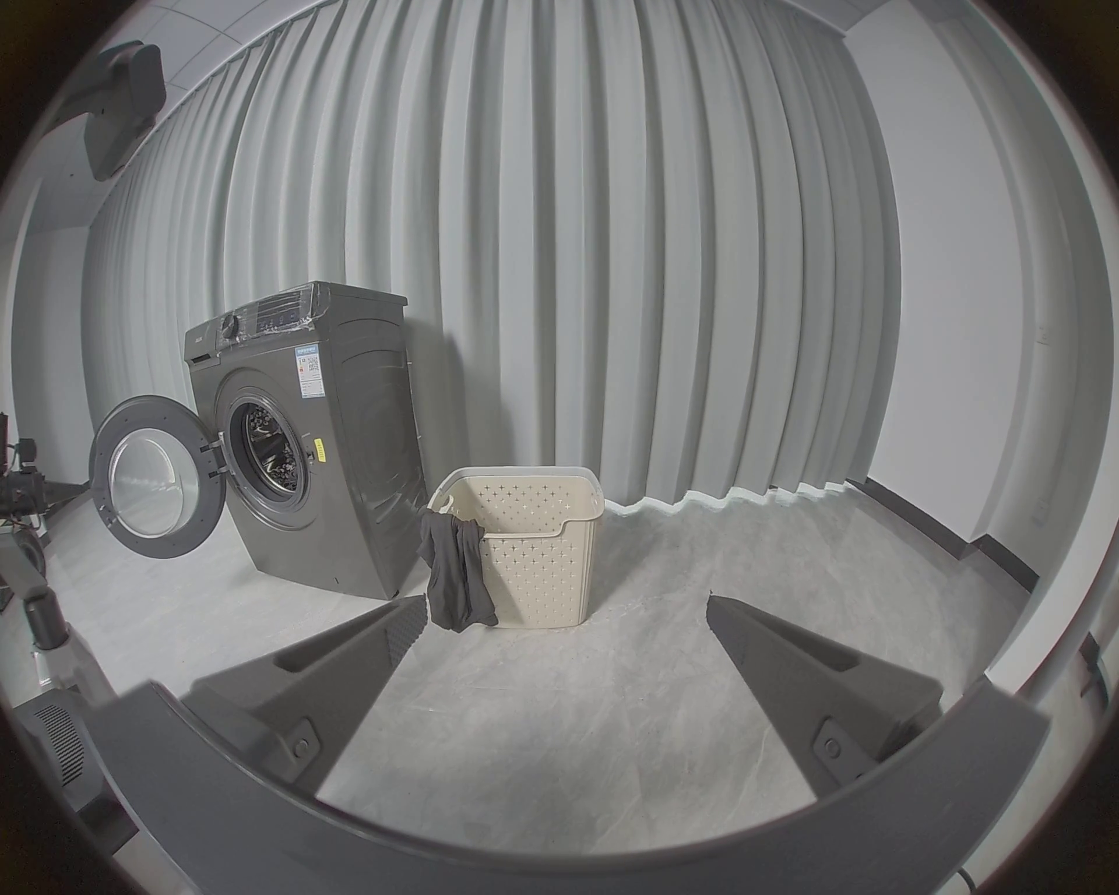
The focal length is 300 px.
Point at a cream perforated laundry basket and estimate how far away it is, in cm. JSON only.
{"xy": [537, 543], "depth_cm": 61.5}
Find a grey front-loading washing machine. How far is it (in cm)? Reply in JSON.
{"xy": [315, 430], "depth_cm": 56.3}
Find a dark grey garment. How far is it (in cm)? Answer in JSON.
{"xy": [454, 570], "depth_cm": 56.3}
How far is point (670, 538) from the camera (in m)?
1.07
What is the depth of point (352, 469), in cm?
62.3
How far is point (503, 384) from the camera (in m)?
1.15
